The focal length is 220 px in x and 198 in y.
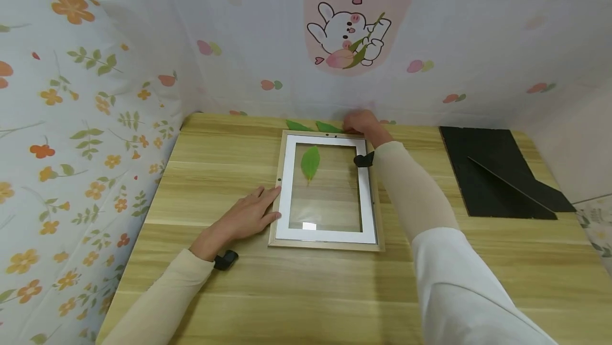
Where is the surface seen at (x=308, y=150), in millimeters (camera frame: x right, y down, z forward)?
(15, -63, 565)

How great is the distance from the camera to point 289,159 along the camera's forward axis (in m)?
0.562

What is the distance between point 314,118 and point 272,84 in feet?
0.558

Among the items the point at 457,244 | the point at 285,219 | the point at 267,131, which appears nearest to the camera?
the point at 457,244

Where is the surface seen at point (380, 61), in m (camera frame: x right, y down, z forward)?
(0.158, -0.252, 0.456)

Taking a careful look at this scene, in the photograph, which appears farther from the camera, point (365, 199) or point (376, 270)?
point (365, 199)

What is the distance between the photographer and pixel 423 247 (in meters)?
0.300

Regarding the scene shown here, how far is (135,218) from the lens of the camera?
0.494 meters

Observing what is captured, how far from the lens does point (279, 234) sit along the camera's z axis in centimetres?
46.4

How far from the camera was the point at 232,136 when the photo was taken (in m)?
0.607

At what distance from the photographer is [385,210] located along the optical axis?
1.630 ft

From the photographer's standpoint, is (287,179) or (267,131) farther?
(267,131)

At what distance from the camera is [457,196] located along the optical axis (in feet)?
1.835

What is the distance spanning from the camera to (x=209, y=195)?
51.6cm

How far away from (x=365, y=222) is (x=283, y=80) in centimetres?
40.2

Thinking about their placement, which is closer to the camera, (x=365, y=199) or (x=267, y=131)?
(x=365, y=199)

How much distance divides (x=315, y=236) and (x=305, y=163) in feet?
0.634

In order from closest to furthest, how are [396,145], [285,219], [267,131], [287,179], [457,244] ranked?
[457,244], [396,145], [285,219], [287,179], [267,131]

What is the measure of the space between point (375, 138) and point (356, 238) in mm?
241

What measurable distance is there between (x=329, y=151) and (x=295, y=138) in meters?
0.095

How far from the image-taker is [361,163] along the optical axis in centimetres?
49.8

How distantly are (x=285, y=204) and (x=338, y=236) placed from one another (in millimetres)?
137

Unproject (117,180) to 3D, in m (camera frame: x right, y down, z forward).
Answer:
(-0.357, 0.015, 0.434)
